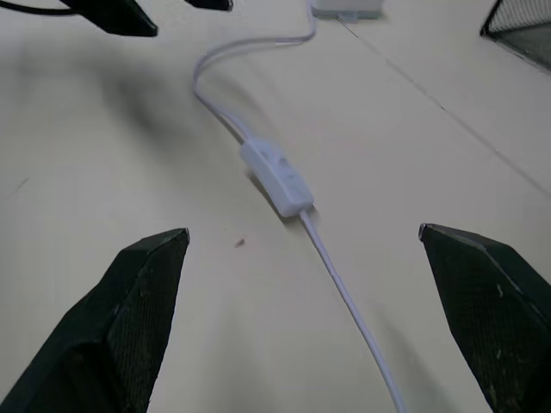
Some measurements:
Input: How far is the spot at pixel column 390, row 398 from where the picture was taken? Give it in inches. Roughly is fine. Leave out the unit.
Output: 6
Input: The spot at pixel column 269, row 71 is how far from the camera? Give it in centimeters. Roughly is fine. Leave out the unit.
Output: 33
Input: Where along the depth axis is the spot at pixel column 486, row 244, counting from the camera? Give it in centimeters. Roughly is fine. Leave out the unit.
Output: 8
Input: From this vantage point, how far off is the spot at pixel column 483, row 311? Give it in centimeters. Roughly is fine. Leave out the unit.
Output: 7
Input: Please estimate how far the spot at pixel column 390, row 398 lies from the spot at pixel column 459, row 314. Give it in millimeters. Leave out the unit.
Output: 92
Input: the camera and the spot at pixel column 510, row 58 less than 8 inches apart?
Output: Nope
